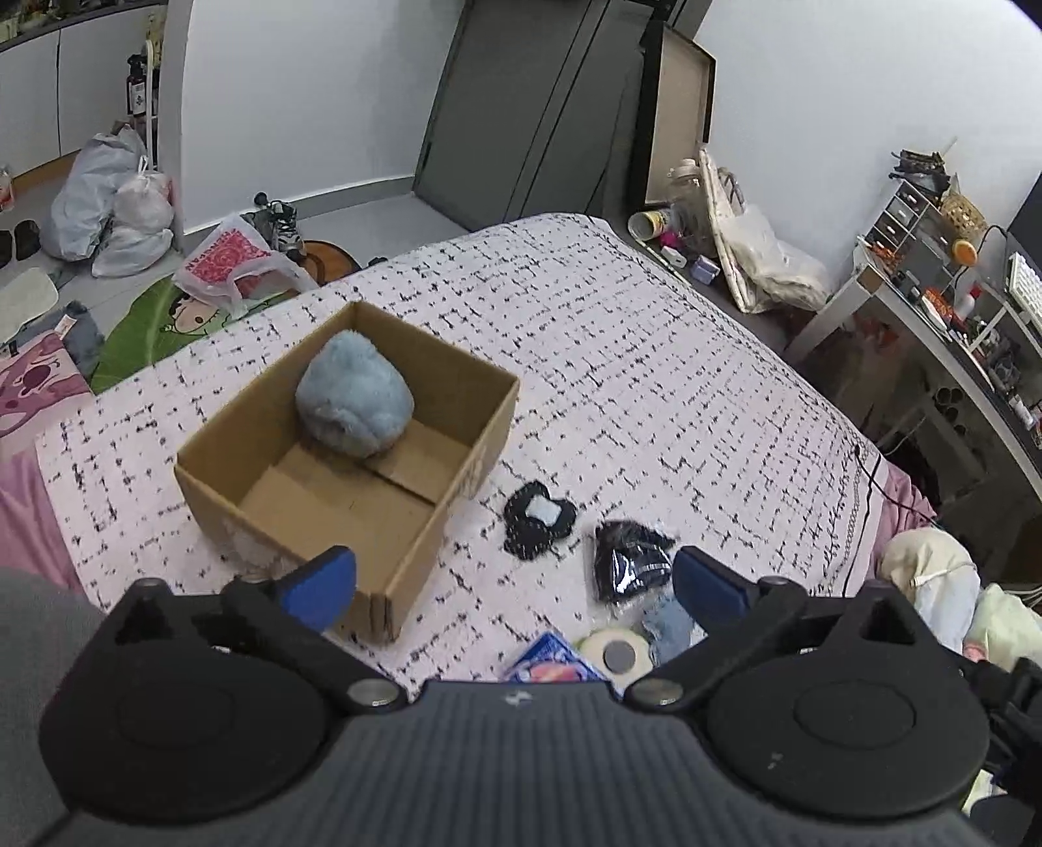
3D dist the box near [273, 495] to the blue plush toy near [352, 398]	10 cm
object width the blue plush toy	8 cm
